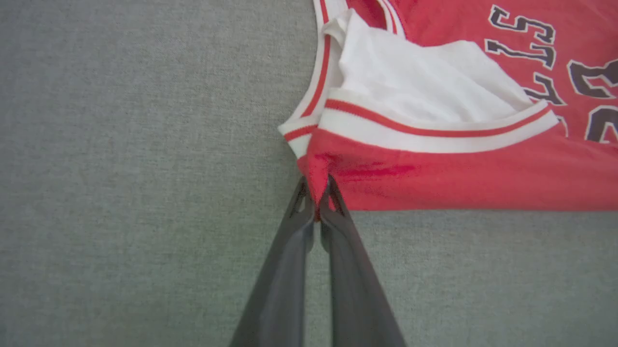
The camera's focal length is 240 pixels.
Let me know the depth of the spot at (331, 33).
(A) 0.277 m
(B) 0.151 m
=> (B)
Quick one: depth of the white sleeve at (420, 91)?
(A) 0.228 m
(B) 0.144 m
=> (B)
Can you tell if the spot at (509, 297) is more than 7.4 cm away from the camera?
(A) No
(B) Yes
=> (B)
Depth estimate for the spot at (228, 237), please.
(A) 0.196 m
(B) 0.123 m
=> (B)
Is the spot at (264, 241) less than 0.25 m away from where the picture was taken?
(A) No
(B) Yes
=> (B)
